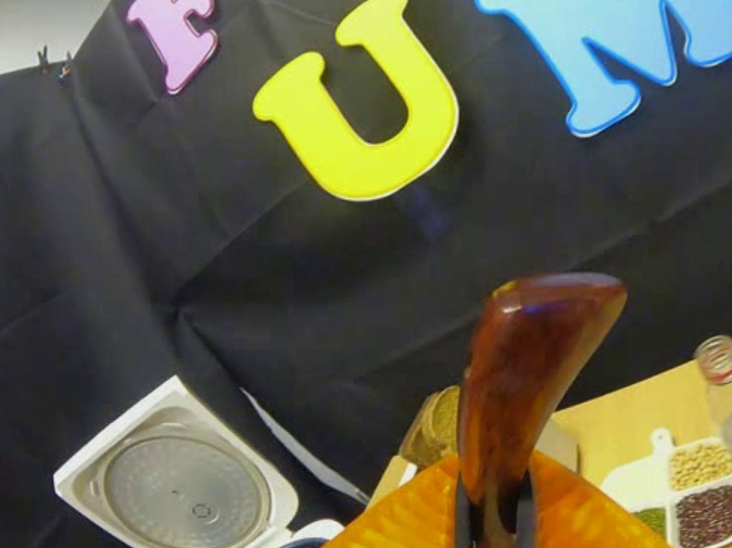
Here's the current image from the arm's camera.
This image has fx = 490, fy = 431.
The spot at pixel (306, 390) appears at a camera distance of 1070 millimetres.
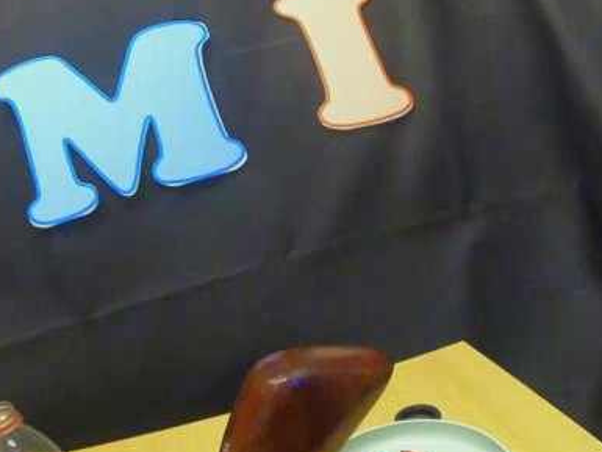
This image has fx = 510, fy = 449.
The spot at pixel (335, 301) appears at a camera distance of 805 millimetres.
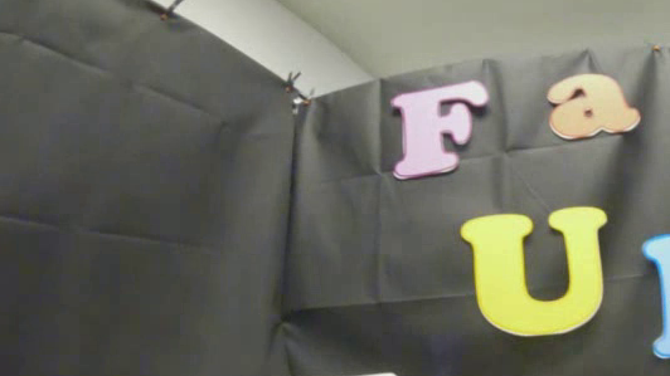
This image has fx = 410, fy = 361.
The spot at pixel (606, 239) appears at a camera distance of 757 millimetres.
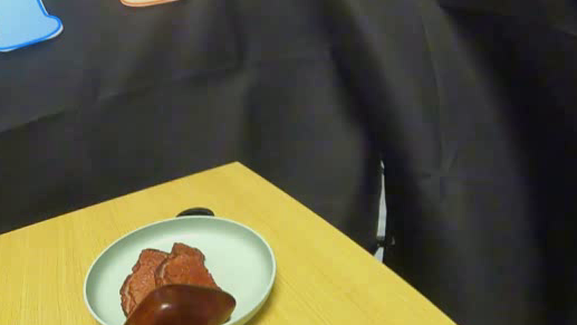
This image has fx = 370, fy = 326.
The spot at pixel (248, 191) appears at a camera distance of 567 millimetres.
